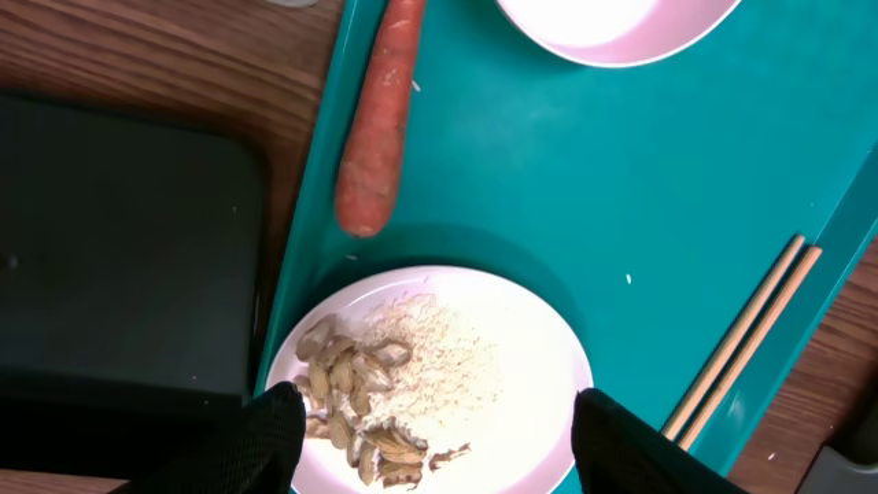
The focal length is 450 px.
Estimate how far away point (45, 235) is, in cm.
22.3
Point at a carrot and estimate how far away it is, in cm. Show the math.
Position in the image: (371, 170)
Opposite edges: (357, 111), (407, 121)
Apparent size = sqrt((407 - 357)**2 + (121 - 111)**2) = 51 px
Real size ~ 2.3 cm
Distance = focal length * real size / apparent size = 450 * 2.3 / 51 = 20.3 cm
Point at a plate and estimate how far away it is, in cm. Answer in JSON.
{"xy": [519, 460], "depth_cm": 28.2}
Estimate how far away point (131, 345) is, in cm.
24.4
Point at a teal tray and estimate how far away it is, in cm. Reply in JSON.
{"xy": [593, 176], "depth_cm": 23.6}
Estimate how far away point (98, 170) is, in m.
0.216
